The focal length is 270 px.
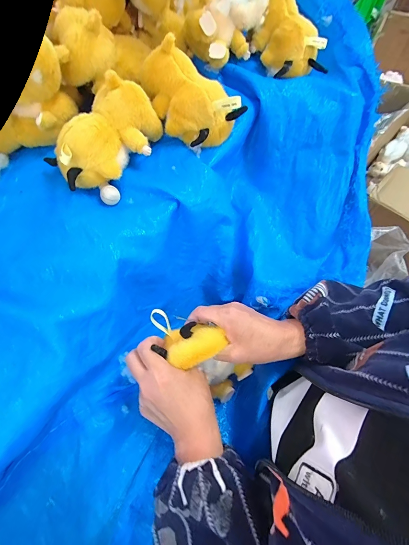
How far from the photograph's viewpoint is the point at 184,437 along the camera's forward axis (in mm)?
273

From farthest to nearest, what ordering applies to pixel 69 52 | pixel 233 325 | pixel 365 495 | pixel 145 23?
pixel 145 23 → pixel 69 52 → pixel 233 325 → pixel 365 495

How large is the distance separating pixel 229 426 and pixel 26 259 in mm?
335

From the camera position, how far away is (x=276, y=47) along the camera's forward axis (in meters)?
0.423

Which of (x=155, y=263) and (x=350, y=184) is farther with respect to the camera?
(x=350, y=184)

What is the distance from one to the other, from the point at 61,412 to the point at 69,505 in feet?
0.341

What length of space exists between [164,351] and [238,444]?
0.162m

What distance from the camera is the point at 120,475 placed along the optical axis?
33.1 cm

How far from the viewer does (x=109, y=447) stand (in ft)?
1.138

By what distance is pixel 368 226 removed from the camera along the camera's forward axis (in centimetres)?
46.4

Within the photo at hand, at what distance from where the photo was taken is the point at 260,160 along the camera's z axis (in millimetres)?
471

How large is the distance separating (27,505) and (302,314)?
1.297ft

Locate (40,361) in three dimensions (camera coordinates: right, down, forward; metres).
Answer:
(-0.168, 0.091, 0.275)

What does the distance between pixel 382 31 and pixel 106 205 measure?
135.5 centimetres

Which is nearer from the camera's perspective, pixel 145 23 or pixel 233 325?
pixel 233 325

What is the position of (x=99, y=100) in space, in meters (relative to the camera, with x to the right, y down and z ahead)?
(-0.131, -0.214, 0.335)

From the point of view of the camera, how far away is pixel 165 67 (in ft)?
1.156

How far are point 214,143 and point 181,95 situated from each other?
0.074 metres

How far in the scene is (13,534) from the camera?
0.308 metres

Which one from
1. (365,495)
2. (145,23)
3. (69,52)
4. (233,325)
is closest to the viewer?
(365,495)

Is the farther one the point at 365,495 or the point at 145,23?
the point at 145,23

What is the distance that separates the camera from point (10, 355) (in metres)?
0.275

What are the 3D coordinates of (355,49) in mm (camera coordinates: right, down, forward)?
(238, -352, 424)
